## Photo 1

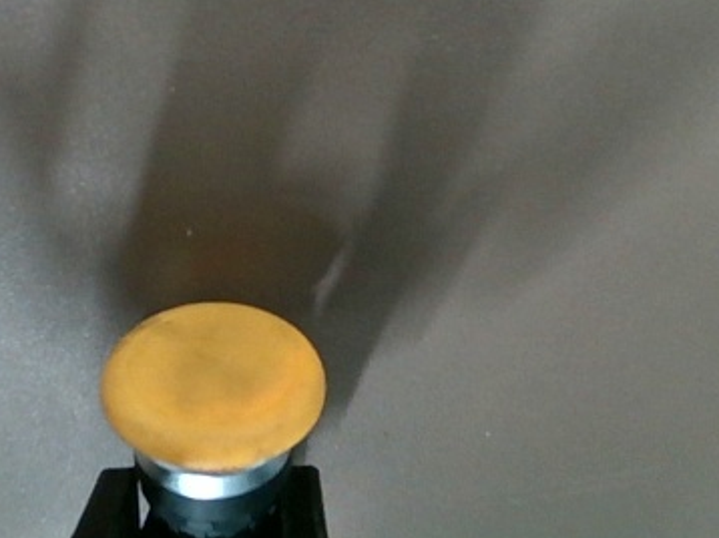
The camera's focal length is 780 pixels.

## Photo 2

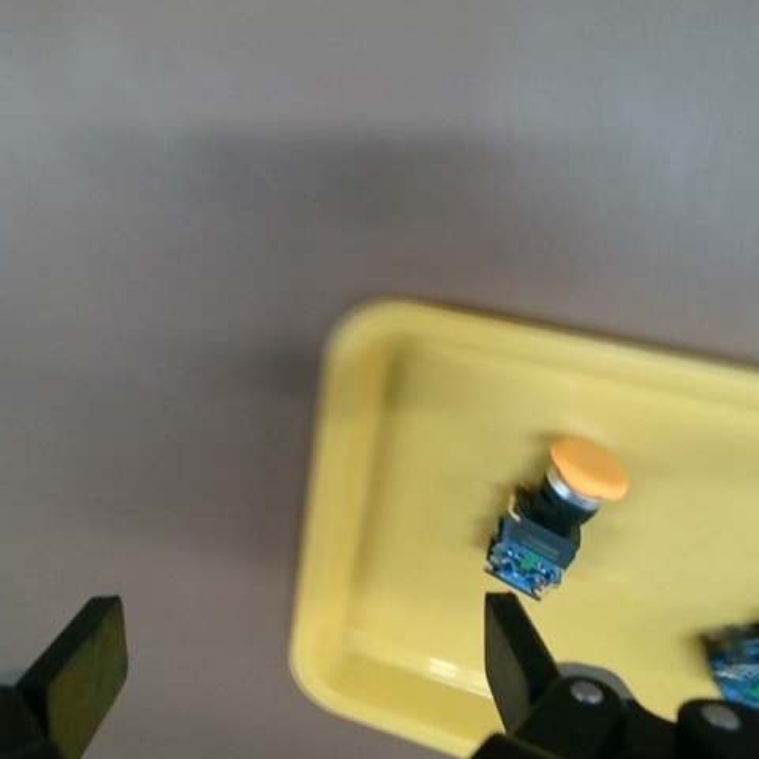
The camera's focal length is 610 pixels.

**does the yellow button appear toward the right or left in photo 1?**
left

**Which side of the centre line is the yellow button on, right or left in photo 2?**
right

